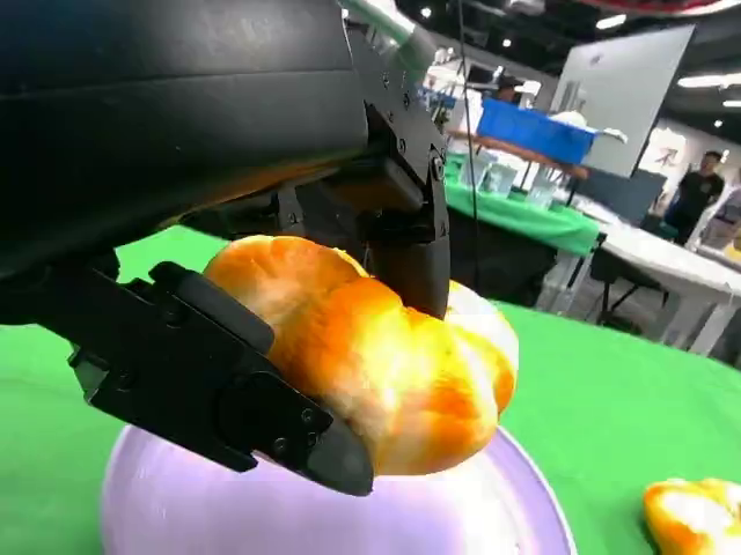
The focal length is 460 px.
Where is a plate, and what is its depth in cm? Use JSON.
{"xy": [197, 509], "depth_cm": 17.9}
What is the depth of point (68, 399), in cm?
22.4
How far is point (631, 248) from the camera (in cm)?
103.7
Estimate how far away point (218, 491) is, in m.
0.189
